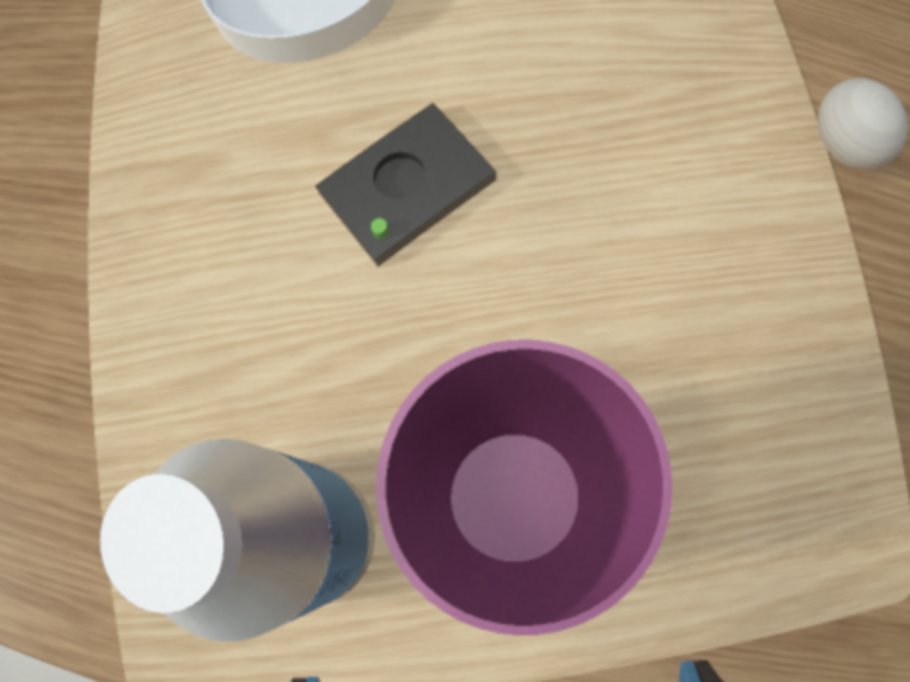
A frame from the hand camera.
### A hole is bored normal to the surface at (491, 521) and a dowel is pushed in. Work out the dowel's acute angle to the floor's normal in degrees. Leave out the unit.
0

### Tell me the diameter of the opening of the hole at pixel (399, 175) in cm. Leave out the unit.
2.1

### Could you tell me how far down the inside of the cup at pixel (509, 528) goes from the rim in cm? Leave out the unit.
9.9

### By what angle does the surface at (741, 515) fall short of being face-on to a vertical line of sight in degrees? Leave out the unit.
0

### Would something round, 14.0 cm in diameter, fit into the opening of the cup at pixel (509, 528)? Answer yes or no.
no

